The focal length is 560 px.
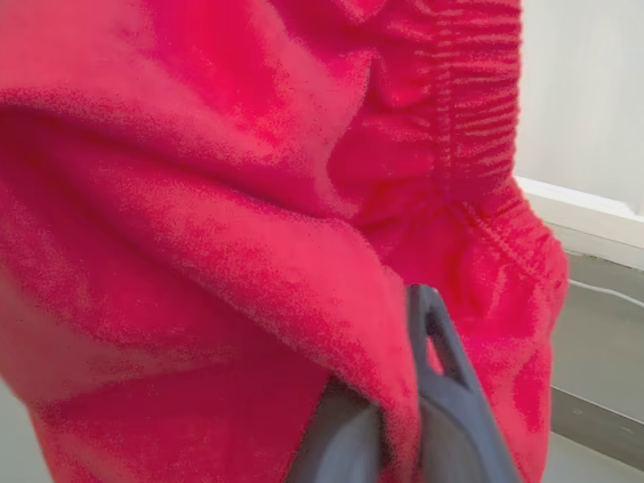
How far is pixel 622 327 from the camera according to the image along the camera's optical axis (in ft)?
2.470

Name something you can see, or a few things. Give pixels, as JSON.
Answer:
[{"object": "clothing", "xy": [164, 193]}]

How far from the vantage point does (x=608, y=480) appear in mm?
620

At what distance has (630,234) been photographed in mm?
657

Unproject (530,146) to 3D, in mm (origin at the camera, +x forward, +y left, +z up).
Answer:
(960, -371, 168)

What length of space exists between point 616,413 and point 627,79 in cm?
51.5

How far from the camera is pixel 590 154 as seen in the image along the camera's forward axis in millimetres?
903

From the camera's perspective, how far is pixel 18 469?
683 millimetres

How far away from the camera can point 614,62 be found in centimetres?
82.4

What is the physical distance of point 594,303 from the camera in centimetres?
80.2

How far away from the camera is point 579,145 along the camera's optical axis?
911 millimetres

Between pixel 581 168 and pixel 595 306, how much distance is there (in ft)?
0.859

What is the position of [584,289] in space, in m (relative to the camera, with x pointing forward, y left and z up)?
(0.828, -0.409, -0.075)
